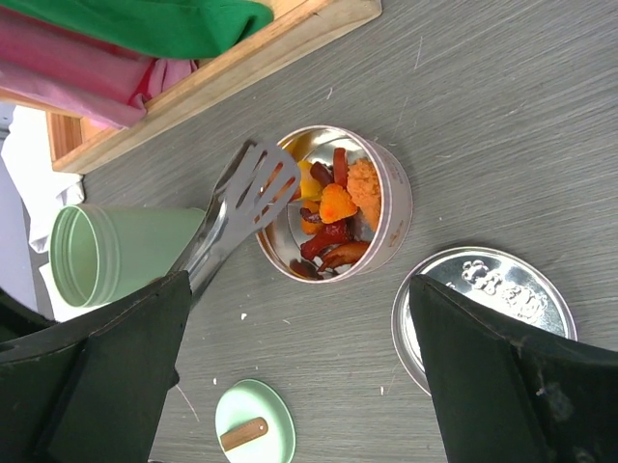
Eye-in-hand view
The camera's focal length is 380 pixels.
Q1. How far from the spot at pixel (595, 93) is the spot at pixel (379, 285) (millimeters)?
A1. 222

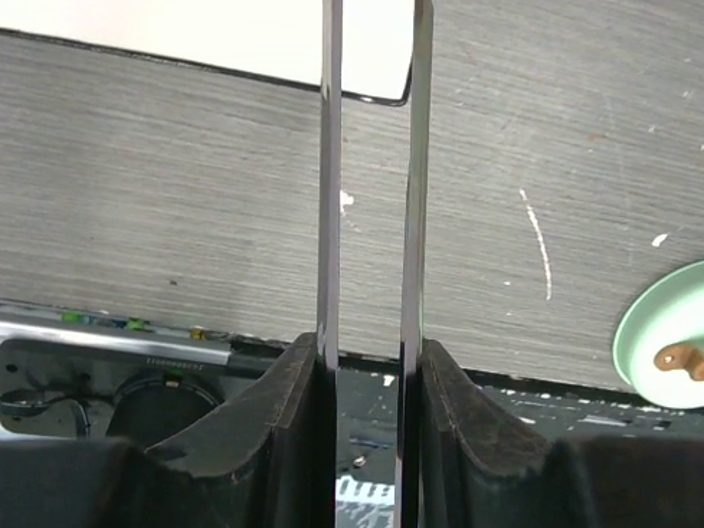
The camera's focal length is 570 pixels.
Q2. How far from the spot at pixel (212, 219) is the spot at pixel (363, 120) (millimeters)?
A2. 95

